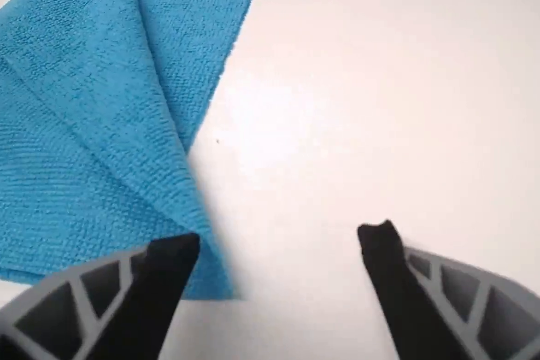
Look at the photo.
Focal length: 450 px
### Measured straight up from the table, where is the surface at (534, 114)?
Its height is 0.0 cm.

